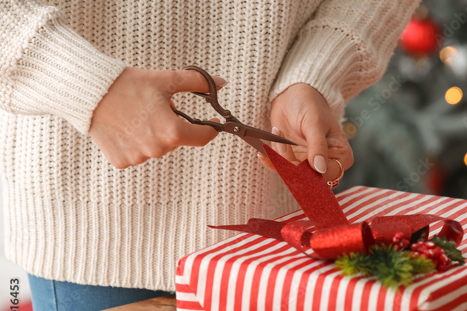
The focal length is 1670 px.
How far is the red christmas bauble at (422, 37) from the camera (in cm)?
423.6
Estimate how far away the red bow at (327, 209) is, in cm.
154.6
